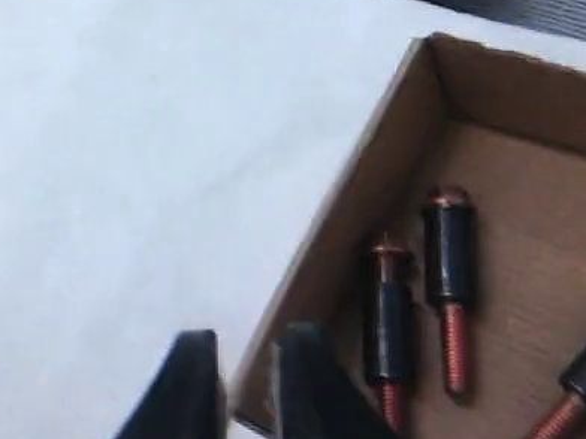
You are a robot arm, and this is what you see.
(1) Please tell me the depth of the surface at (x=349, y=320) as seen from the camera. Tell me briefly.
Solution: Somewhere near 27.7 centimeters.
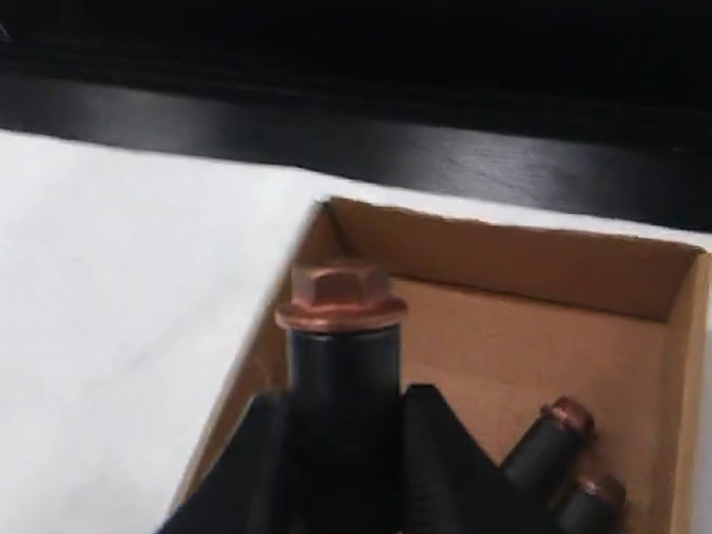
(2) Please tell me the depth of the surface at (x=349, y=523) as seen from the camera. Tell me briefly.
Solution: Somewhere near 10.6 centimeters.
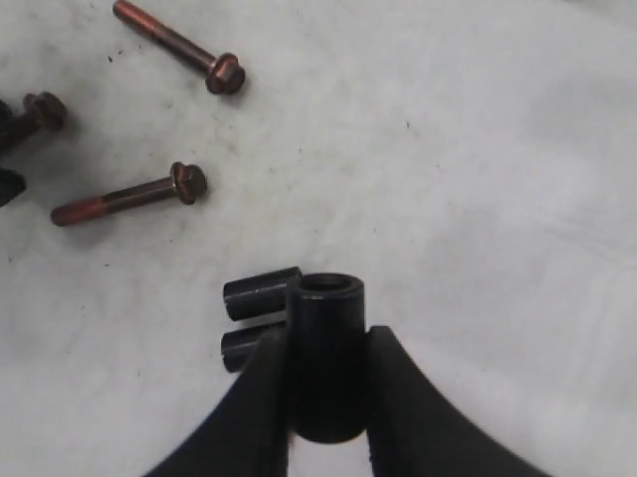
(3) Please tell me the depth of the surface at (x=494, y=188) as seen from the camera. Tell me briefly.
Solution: Somewhere near 21.9 centimeters.
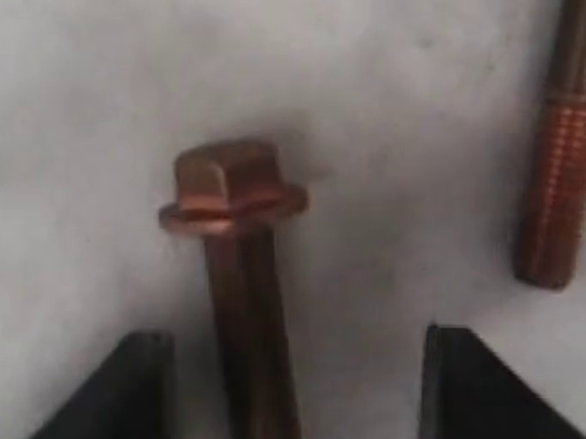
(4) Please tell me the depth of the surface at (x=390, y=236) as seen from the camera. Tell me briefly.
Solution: Somewhere near 12.9 centimeters.
